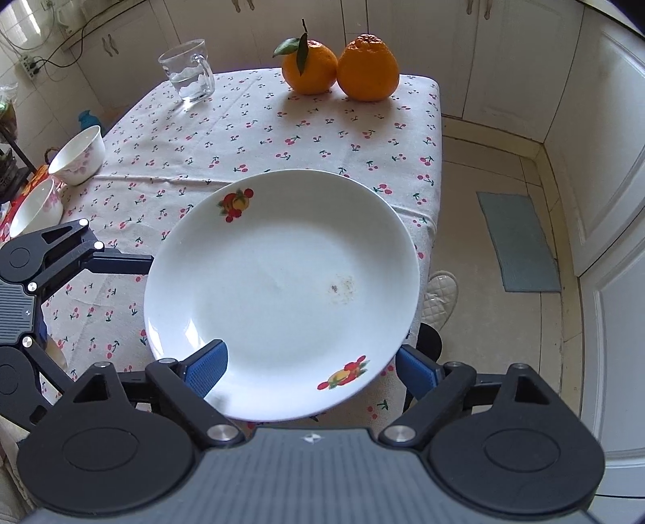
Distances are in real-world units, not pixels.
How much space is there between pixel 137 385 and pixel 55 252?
155mm

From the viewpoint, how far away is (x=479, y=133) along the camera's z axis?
970 mm

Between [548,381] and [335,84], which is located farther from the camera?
[548,381]

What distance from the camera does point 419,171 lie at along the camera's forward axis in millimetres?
267

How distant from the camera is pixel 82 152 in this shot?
0.30 metres

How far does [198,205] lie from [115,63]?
168.3 centimetres

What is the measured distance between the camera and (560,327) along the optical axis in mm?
652

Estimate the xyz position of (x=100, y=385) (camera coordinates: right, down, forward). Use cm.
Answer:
(-6.4, 3.3, 7.0)

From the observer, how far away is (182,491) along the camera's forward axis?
3.7 cm

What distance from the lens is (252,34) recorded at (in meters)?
0.87

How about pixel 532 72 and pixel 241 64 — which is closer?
pixel 532 72

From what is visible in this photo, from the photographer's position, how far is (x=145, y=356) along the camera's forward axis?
0.21 m

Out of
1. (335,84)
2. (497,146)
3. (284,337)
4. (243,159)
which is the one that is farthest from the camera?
(497,146)

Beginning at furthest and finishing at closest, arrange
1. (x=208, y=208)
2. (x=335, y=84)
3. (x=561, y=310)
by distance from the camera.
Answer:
(x=561, y=310)
(x=335, y=84)
(x=208, y=208)

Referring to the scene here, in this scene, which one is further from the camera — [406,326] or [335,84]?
[335,84]

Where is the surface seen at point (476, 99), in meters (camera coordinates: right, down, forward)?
(0.611, -0.663, 0.853)

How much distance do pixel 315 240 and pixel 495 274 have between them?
77.0 centimetres

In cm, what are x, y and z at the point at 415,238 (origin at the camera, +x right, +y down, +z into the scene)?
(8.2, -3.1, 23.0)

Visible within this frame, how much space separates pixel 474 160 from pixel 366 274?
1.08m

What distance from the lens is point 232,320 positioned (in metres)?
0.18

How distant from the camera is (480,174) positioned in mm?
937

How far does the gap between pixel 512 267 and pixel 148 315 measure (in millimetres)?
920

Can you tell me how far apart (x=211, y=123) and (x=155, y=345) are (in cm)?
32.3
